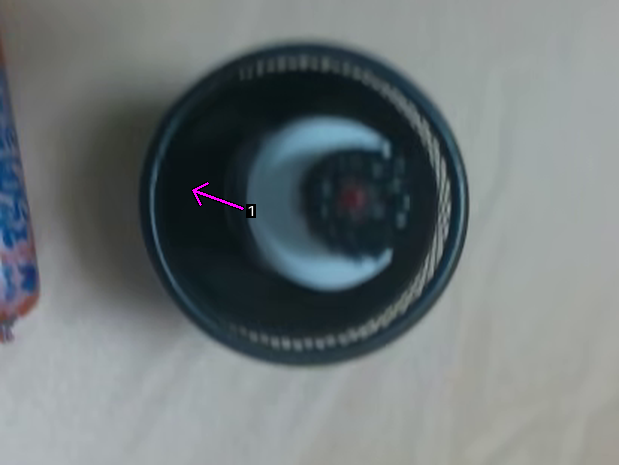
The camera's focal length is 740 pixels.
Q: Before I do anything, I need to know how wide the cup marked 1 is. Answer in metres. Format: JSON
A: {"value_m": 0.094}
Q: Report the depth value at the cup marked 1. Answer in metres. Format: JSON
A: {"value_m": 0.217}
